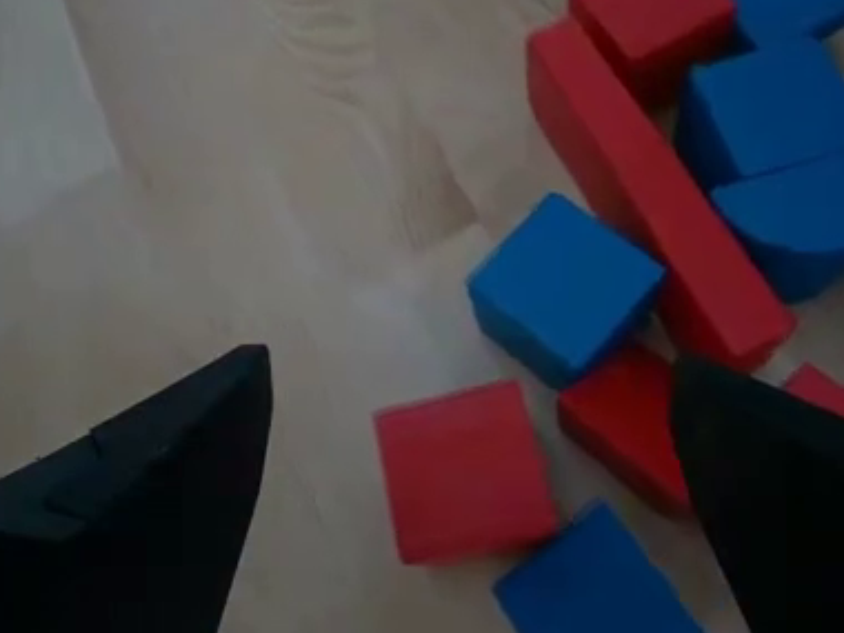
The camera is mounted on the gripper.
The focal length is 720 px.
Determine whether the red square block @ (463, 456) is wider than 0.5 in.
yes
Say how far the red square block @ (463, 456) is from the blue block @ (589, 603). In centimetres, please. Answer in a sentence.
The actual distance between the red square block @ (463, 456) and the blue block @ (589, 603) is close to 3.6 cm.
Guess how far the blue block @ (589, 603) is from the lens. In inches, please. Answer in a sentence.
Along the camera's viewing axis, the blue block @ (589, 603) is 5.3 in out.
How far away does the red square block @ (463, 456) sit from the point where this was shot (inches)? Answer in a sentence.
The range from the camera to the red square block @ (463, 456) is 5.5 in.
